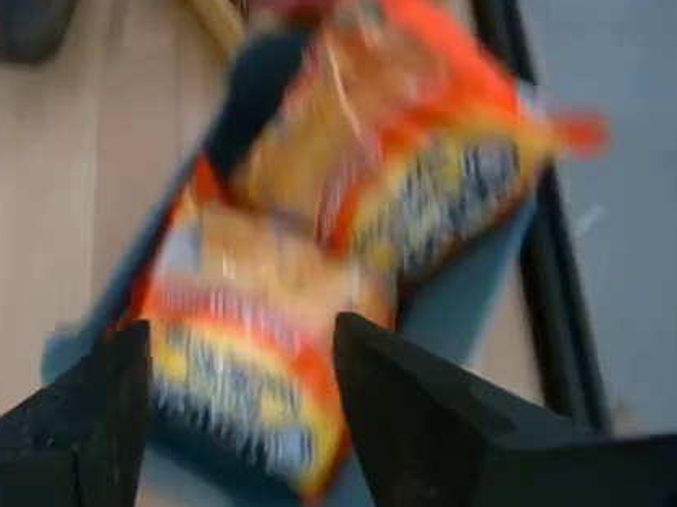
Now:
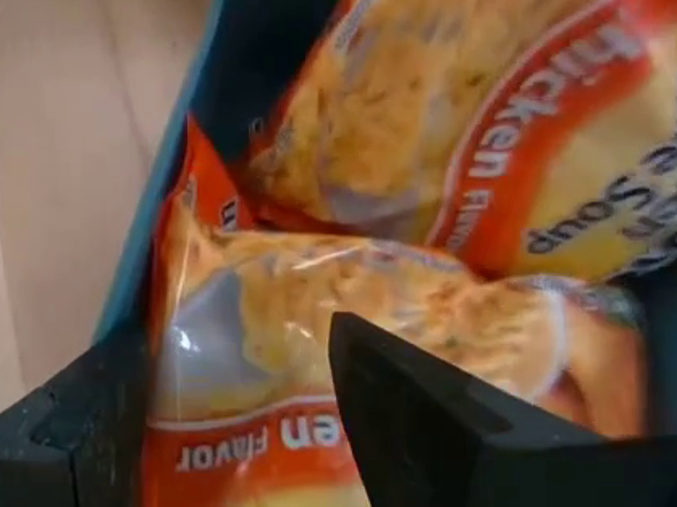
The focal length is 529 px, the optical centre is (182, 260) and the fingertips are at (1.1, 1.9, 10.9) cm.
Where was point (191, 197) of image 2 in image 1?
[192, 186]
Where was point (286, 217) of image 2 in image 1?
[239, 199]
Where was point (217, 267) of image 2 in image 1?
[196, 219]
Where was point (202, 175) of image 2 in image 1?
[200, 178]
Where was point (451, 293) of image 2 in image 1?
[307, 258]
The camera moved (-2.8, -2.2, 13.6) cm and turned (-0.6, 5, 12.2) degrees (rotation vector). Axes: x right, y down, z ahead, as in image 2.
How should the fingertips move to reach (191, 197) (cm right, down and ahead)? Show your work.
In image 1: (192, 186)
Lens distortion: small
Corrected for the turn = (192, 186) rotated by (0.6, -5, -12.2) degrees = (130, 185)
Disparity in x = 130 - 191 = -61 px
Pixels from centre = 130 - 182 = -52 px
Depth = (focal length * move right - pixels from centre * move ahead) / disparity = (529 * (-2.8) - (-52) * 13.6) / (-61) = (-1481.2 - (-707.2)) / (-61) = -774 / (-61) = 12.7 cm
Right of the camera = (x - centre x) * depth / focal length = (191 - 182) * 12.7 / 529 = 0.2 cm
Down from the camera = (y - centre y) * depth / focal length = (197 - 260) * 12.7 / 529 = -1.5 cm
Offset = (right, down, depth) - fingertips = (0.2, -1.5, 12.7) - (1.1, 1.9, 10.9) = (-0.9, -3.4, 1.8) cm
Would the fingertips close on that exact spot? no
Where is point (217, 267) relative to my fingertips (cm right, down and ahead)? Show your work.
In image 1: (196, 219)
Lens distortion: small
Corrected for the turn = (196, 219) rotated by (0.6, -5, -12.2) degrees = (141, 216)
Disparity in x = 141 - 217 = -76 px
Pixels from centre = 141 - 182 = -41 px
Depth = (focal length * move right - pixels from centre * move ahead) / disparity = (529 * (-2.8) - (-41) * 13.6) / (-76) = (-1481.2 - (-557.6)) / (-76) = -923.6 / (-76) = 12.2 cm
Right of the camera = (x - centre x) * depth / focal length = (217 - 182) * 12.2 / 529 = 0.8 cm
Down from the camera = (y - centre y) * depth / focal length = (267 - 260) * 12.2 / 529 = 0.2 cm
Offset = (right, down, depth) - fingertips = (0.8, 0.2, 12.2) - (1.1, 1.9, 10.9) = (-0.3, -1.7, 1.3) cm
Would the fingertips close on that exact spot? no
